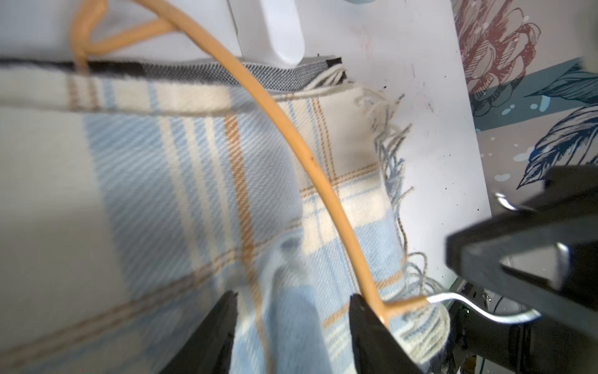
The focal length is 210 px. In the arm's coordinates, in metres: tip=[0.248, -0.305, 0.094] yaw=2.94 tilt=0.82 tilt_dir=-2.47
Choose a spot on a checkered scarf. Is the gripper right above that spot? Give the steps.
Checkered scarf: pixel (231, 229)
Where the gripper would land: (263, 281)
Gap right in the image: about -0.020 m
Gap up in the image: about 0.030 m
Image right, in the arm's axes = (cos(yaw), sin(yaw)) = (cos(2.94), sin(2.94)) = (-0.980, 0.200)
Image up, in the arm's axes = (-sin(yaw), cos(yaw)) = (-0.200, -0.980)
Move = gap right * image right + gap up * image up = -0.020 * (-0.980, 0.200) + 0.030 * (-0.200, -0.980) = (0.014, -0.033) m
New position = tip + move = (0.248, -0.305) + (0.014, -0.033) = (0.262, -0.338) m
Distance to move = sqrt(0.014^2 + (-0.033)^2) = 0.036 m
Lined up (within 0.02 m)? 0.036 >= 0.02, so no
